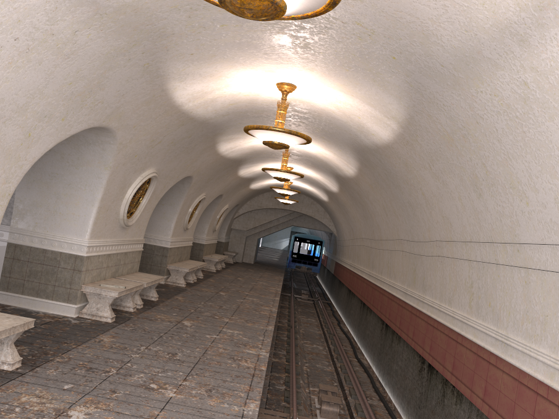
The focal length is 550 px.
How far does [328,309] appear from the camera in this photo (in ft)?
77.6

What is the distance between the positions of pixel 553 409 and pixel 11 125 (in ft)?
18.3

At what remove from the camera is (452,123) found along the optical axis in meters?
5.82

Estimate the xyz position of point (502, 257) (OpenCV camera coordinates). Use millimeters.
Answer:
(2413, 519, 6005)

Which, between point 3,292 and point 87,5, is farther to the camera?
point 3,292

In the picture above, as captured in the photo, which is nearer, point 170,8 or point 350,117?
point 170,8

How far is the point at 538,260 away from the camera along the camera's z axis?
514 centimetres

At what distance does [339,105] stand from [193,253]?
13.4 metres

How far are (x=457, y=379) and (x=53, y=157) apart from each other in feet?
21.7

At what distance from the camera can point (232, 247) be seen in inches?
1132

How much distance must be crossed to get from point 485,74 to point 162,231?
1135cm

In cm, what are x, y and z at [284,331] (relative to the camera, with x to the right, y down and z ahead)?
(14, 367, 1650)

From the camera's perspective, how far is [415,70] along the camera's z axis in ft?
18.0

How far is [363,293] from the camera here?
1659 cm

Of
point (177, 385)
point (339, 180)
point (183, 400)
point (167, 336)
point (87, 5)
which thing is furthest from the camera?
point (339, 180)

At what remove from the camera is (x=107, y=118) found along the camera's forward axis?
22.9 ft

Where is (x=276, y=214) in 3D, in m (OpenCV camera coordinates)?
(-0.18, 0.27, 28.06)

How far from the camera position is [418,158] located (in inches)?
304

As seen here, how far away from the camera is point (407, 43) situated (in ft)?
16.6

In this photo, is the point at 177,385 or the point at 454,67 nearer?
the point at 454,67

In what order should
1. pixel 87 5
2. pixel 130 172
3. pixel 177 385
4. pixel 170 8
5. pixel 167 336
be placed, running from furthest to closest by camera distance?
pixel 130 172 → pixel 167 336 → pixel 177 385 → pixel 170 8 → pixel 87 5

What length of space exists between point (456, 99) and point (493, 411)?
3.30 m

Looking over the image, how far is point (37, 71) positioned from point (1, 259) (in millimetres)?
4736
